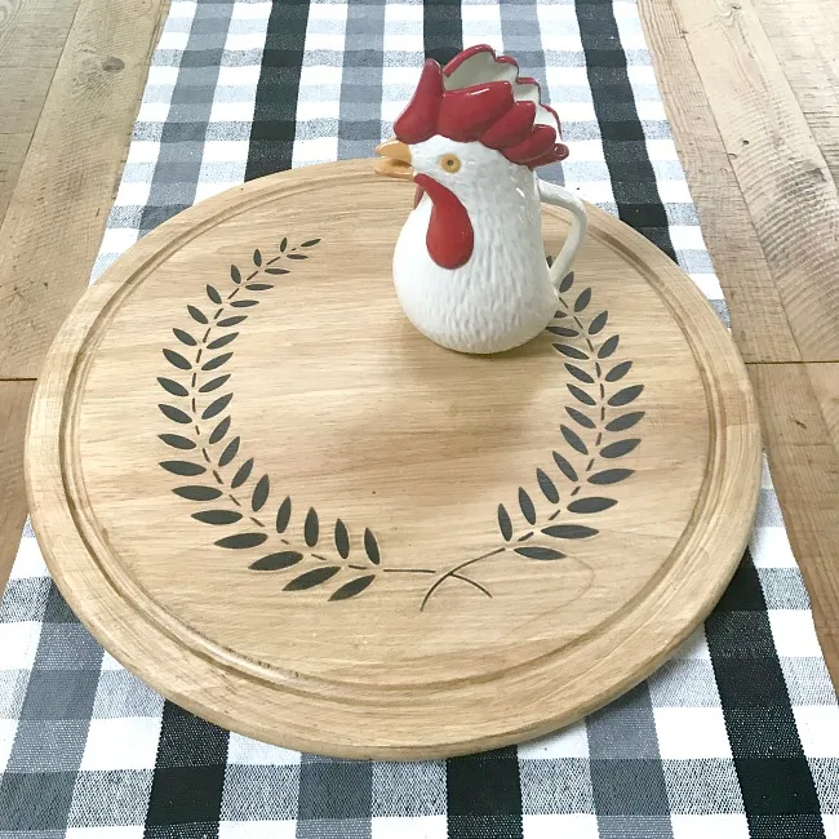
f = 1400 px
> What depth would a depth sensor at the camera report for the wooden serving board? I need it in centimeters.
81.8 centimetres from the camera.
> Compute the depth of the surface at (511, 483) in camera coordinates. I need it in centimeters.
Its depth is about 81.4 centimetres.
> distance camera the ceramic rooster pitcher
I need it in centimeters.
About 80.6 centimetres from the camera.
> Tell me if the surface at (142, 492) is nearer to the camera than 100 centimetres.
Yes.
